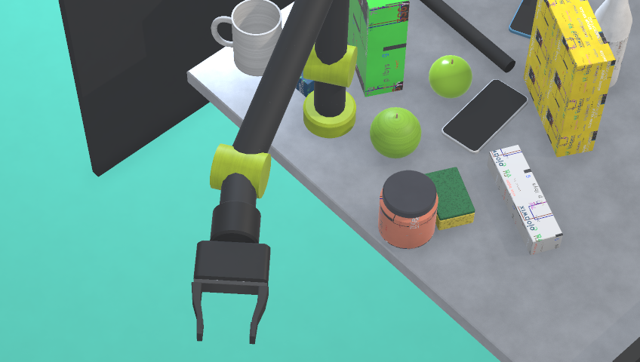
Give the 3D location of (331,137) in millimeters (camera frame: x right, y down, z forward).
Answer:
(19, -69, 2315)

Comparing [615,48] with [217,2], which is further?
[217,2]

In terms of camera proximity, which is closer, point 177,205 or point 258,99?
point 258,99

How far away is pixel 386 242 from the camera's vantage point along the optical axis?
2.203 metres

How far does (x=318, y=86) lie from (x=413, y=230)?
0.919ft

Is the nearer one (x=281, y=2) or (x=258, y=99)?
(x=258, y=99)

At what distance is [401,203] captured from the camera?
6.985ft

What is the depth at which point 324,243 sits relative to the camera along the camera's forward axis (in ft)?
9.729

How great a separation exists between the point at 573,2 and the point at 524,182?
0.283 meters

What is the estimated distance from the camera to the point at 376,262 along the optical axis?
2939mm

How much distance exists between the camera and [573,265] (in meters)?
2.180

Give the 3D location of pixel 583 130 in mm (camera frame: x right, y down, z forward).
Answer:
(410, -79, 2257)

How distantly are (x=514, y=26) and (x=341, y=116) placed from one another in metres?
0.368

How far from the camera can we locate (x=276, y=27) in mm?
2327

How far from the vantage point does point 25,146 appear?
3.108 meters

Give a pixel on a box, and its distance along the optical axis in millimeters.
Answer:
[524,200], 2206 millimeters

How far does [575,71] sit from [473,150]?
238 millimetres

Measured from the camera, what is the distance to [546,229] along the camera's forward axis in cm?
217.4
